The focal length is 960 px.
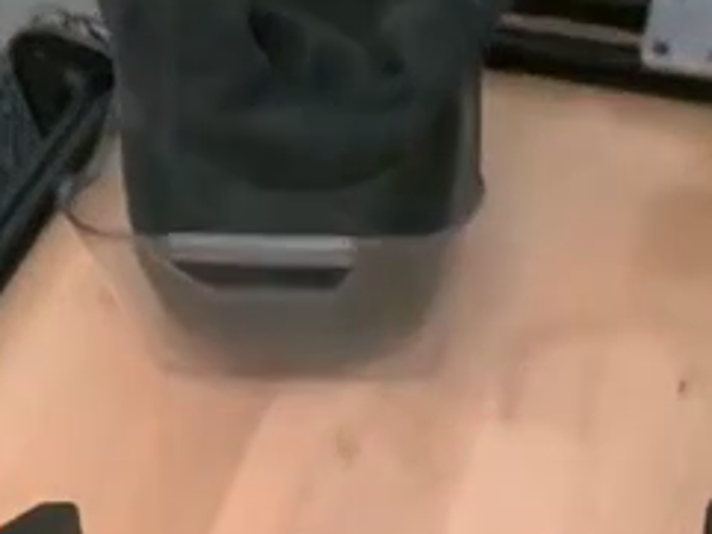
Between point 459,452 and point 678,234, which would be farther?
point 678,234

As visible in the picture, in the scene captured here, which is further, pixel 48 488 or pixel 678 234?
pixel 678 234

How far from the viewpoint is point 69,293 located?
0.486 metres

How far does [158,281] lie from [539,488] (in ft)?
0.601

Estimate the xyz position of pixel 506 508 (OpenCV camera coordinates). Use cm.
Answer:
(6.3, 10.3, 40.0)

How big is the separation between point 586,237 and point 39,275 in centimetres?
28.2

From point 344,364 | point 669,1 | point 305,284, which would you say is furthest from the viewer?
point 669,1

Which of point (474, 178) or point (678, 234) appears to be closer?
point (474, 178)

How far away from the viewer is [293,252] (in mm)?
368

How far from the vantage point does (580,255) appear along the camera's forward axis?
0.488m

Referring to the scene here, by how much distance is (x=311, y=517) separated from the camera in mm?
401

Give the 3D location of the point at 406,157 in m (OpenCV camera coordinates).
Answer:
(0.020, -0.043, 0.398)

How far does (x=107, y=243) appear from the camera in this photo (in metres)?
0.376

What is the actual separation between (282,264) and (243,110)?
7.6 centimetres

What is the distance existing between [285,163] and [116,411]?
14.3cm

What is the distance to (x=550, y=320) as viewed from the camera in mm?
463

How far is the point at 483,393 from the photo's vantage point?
0.438 metres

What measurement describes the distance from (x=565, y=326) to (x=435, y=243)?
120 mm

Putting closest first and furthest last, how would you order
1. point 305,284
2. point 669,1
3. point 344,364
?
1. point 305,284
2. point 344,364
3. point 669,1

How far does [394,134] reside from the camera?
403 millimetres

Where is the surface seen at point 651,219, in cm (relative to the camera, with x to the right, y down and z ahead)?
(15.0, -2.3, 50.3)

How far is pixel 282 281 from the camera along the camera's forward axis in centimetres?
38.0
